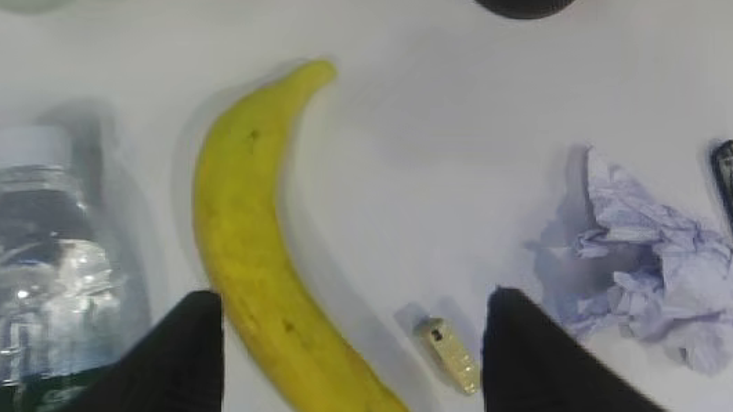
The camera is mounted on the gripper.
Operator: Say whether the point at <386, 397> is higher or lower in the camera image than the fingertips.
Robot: lower
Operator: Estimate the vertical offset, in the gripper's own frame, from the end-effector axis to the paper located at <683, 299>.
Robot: 8.5 cm down
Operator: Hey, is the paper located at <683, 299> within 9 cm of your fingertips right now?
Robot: no
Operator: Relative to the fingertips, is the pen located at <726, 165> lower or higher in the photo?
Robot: higher
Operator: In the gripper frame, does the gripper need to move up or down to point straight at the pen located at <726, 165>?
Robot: down
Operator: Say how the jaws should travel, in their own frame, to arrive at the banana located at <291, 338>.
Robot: 2.3 cm left / 8.5 cm down / 11.9 cm forward
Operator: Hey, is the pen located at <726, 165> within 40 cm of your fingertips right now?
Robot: yes
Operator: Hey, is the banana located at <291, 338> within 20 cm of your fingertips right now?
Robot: yes
